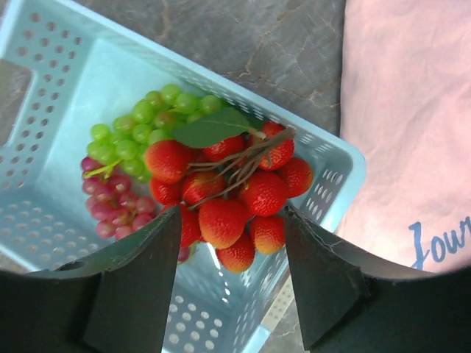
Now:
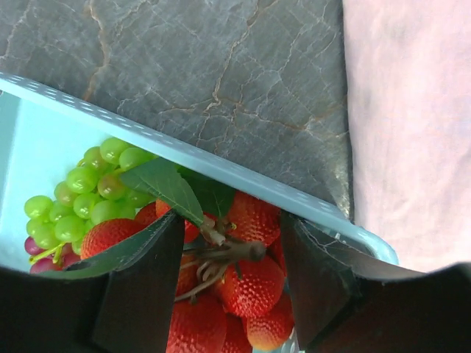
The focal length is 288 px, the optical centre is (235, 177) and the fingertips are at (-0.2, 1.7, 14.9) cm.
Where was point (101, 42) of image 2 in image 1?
[164, 17]
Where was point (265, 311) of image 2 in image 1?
[274, 210]
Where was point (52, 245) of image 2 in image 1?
[109, 162]
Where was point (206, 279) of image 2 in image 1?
[238, 180]
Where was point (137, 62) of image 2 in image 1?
[191, 35]
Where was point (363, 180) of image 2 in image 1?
[347, 133]
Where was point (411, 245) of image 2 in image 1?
[374, 178]
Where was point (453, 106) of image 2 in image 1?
[408, 87]
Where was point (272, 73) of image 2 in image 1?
[291, 56]
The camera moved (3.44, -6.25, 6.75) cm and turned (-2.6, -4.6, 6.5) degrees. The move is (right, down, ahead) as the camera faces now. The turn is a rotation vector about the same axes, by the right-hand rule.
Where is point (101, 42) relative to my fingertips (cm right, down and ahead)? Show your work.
Same point in image 1: (164, 17)
Lens distortion: small
Without the rotation = (164, 17) rotated by (2.6, 4.6, -6.5) degrees = (168, 11)
Shift in x = 168 − 101 = 67 px
Pixels from centre = 168 − 235 = -67 px
Depth = (focal length × move right − pixels from centre × move ahead) ÷ shift = (288 × 3.44 − (-67) × 6.75) ÷ 67 = (990.72 − (-452.25)) ÷ 67 = 1442.97 ÷ 67 = 21.5 cm
Right of the camera ≈ -10.1 cm
Down from the camera ≈ -10.2 cm
Offset = (right, down, depth) − fingertips = (-10.1, -10.2, 21.5) − (-0.2, 1.7, 14.9) = (-9.9, -11.9, 6.6) cm
Would the fingertips close on that exact spot? no
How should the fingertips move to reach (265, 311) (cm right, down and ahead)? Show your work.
Same point in image 1: (274, 210)
Lens distortion: small
Without the rotation = (274, 210) rotated by (2.6, 4.6, -6.5) degrees = (300, 191)
Shift in y = 191 − 311 = -120 px
Pixels from centre = 191 − 177 = 14 px
Depth = (focal length × move down − pixels from centre × move ahead) ÷ shift = (288 × (-6.25) − 14 × 6.75) ÷ (-120) = (-1800 − 94.5) ÷ (-120) = -1894.5 ÷ (-120) = 15.8 cm
Right of the camera = (x − centre x) × depth ÷ focal length = (265 − 235) × 15.8 ÷ 288 = 1.6 cm
Down from the camera = (y − centre y) × depth ÷ focal length = (311 − 177) × 15.8 ÷ 288 = 7.4 cm
Offset = (right, down, depth) − fingertips = (1.6, 7.4, 15.8) − (-0.2, 1.7, 14.9) = (1.8, 5.7, 0.9) cm
Would the fingertips close on that exact spot? no
